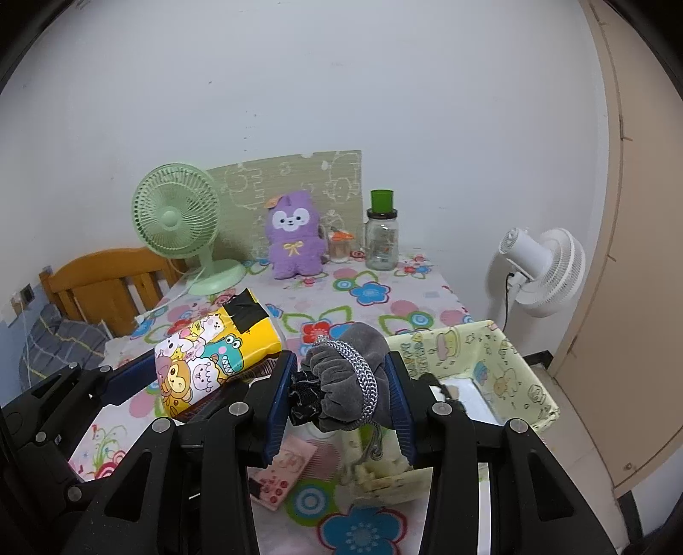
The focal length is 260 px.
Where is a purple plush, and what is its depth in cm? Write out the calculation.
Position in the image: (295, 251)
Edges: (268, 238), (318, 231)
Apparent size = sqrt((318 - 268)^2 + (238 - 231)^2) = 50 px
Physical size: about 12.3 cm
Depth = focal length * physical size / apparent size = 260 * 12.3 / 50 = 64.0 cm
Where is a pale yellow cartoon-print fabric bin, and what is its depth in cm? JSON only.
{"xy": [477, 351], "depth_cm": 29.6}
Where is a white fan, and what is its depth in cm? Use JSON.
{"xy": [551, 264], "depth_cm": 56.1}
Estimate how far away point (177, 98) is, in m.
0.473
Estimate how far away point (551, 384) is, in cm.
100.4
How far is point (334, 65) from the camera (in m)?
0.481
